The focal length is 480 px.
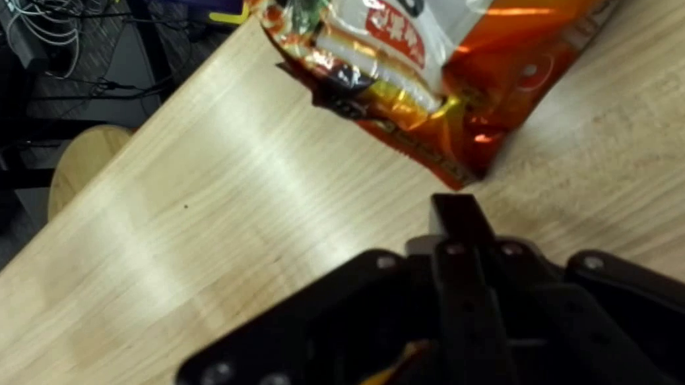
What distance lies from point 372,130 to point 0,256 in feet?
8.24

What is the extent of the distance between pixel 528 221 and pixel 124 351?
258 mm

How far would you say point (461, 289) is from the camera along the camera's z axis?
0.10m

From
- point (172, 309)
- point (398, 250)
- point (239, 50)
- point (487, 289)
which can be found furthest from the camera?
point (172, 309)

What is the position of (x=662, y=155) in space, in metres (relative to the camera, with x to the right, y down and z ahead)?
(0.101, -0.012, 0.147)

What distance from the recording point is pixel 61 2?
181.8 cm

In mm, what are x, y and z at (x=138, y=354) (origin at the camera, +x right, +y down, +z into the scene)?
(-122, 97, 302)

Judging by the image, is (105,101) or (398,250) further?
(105,101)

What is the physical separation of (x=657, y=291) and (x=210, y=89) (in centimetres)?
21.3

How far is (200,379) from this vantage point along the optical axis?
0.08 metres

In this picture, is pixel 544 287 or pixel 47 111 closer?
pixel 544 287

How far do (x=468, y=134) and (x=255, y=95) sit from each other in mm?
116

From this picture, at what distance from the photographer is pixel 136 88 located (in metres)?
1.29

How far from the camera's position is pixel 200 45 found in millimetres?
1283

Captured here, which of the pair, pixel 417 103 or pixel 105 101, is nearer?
pixel 417 103

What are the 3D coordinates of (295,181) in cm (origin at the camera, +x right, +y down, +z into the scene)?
(-2.2, -0.5, 22.7)

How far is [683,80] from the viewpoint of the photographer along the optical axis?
14.2 centimetres

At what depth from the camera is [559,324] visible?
0.293 feet

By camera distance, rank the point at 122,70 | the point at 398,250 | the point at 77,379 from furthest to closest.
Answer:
the point at 122,70 → the point at 77,379 → the point at 398,250

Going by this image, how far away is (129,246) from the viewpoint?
0.975 ft

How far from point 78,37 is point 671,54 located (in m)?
2.08

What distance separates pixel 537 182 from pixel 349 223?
0.08 metres

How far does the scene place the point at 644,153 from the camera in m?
0.15
